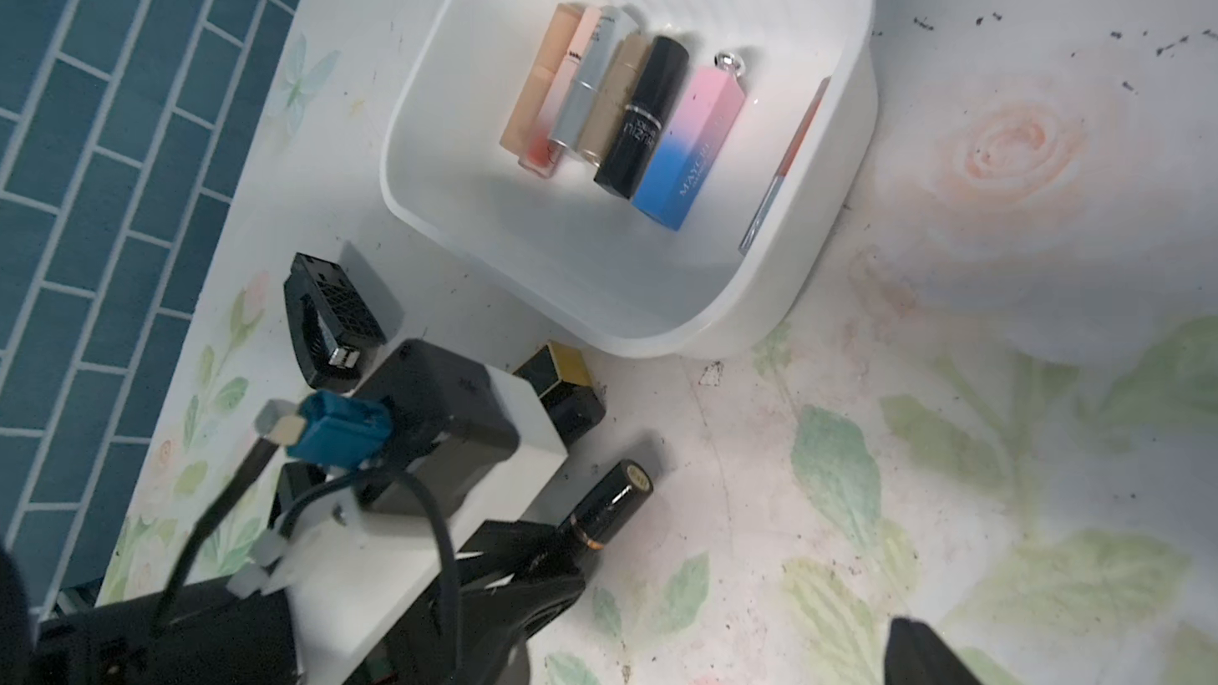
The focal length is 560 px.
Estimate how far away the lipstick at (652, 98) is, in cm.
26.3
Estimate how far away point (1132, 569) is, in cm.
16.8
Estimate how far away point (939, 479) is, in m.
0.198
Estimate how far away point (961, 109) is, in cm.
22.3
